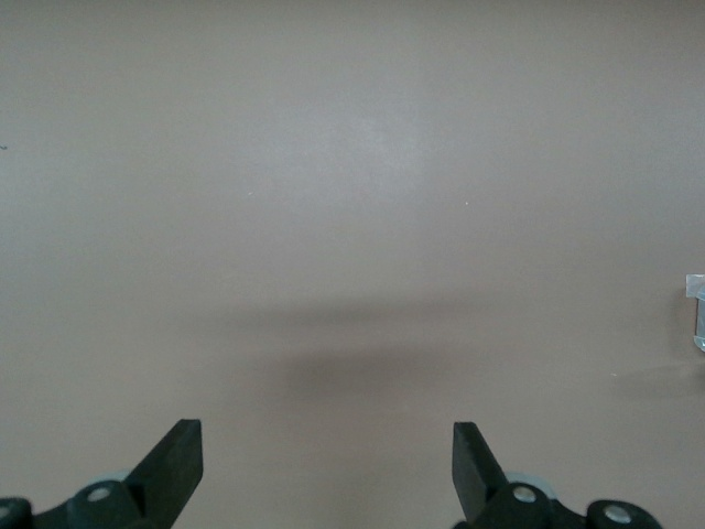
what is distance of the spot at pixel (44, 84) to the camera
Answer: 528 millimeters
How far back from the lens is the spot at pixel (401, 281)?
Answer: 555 millimeters
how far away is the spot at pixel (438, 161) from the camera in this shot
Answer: 538 millimeters
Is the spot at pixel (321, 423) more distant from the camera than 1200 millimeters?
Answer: nope
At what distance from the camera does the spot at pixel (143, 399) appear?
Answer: 574 millimeters
